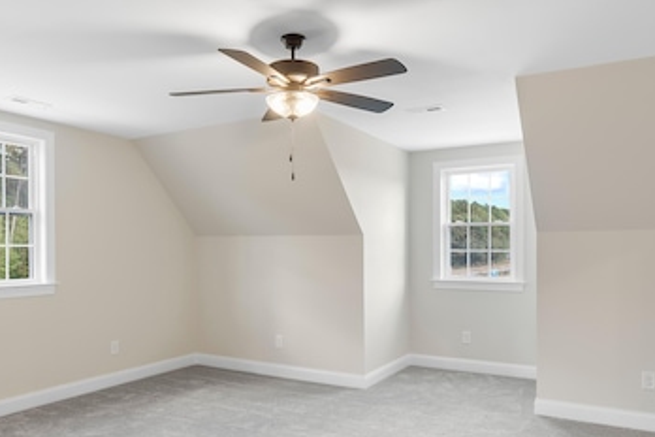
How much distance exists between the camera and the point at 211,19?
2.70 meters

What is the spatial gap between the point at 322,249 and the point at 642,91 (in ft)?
9.76

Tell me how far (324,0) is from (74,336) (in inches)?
148

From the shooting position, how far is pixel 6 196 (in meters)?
4.45

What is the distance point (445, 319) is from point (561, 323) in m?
1.71

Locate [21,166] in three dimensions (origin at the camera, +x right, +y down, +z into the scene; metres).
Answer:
(-2.58, -0.43, 4.60)

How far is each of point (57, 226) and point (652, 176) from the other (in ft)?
15.0

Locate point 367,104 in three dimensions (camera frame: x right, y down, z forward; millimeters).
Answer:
(215, -614, 3091)

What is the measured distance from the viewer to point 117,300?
5207mm

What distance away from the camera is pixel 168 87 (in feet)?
12.3

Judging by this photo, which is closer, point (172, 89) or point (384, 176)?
point (172, 89)

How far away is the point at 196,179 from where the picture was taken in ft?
18.0

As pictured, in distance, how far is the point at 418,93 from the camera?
3923mm

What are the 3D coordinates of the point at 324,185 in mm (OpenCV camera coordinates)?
(-34, -277, 4909)

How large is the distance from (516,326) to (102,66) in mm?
4378

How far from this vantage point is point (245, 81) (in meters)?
3.64

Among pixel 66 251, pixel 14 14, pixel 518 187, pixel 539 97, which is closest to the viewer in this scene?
pixel 14 14

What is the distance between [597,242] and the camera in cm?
421

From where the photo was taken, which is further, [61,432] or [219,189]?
[219,189]

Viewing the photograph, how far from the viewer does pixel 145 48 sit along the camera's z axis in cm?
303

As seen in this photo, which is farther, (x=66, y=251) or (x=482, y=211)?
(x=482, y=211)

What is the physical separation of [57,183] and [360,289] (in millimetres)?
2846

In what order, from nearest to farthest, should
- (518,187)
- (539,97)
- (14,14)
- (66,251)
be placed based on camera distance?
1. (14,14)
2. (539,97)
3. (66,251)
4. (518,187)
